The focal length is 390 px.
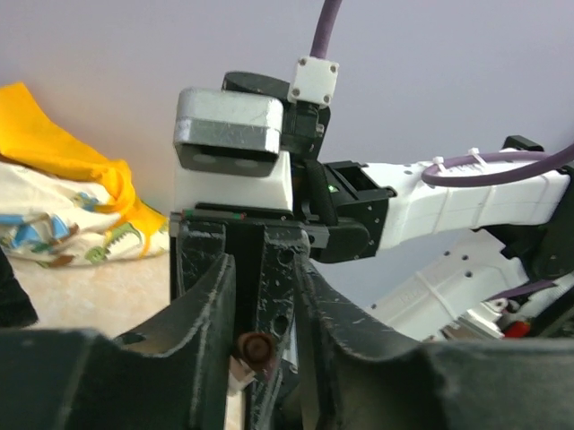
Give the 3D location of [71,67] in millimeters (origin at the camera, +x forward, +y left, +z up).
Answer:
(612, 355, 243)

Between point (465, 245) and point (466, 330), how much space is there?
3.620ft

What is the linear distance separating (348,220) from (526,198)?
179mm

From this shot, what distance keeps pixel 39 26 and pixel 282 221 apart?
2.087 ft

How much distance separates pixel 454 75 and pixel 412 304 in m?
0.390

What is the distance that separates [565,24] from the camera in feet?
1.948

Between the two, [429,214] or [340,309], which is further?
[429,214]

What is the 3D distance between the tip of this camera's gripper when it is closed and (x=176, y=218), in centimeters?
5.8

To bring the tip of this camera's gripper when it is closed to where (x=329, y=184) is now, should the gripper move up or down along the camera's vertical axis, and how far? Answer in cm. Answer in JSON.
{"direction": "up", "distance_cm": 4.3}

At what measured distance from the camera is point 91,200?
1.622 feet

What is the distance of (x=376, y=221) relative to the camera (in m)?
0.301

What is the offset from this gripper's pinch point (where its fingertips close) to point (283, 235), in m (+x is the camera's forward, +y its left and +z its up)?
(0.030, -0.007, 0.010)

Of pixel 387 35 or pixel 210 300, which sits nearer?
pixel 210 300

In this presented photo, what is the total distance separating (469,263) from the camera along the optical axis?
0.416 metres

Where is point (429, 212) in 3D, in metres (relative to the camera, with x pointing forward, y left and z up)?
(0.325, -0.116, 0.002)

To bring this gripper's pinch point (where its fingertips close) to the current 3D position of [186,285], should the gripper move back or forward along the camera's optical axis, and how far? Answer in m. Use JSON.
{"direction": "forward", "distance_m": 0.025}

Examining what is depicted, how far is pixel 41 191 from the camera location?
44.5 cm

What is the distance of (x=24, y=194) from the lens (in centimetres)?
43.0

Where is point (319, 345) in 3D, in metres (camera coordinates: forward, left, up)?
(0.077, -0.006, -0.026)

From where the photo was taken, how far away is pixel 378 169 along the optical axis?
0.331 meters

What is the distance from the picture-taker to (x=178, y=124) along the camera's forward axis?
5.66 inches

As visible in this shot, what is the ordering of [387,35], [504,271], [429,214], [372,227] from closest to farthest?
[372,227] < [429,214] < [504,271] < [387,35]

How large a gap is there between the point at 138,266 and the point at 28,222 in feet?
0.580

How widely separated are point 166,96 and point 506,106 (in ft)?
1.819

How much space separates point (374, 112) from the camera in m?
0.643

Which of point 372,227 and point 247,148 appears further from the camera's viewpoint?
point 372,227

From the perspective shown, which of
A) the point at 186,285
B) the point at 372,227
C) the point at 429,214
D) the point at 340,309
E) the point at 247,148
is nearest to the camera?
the point at 340,309
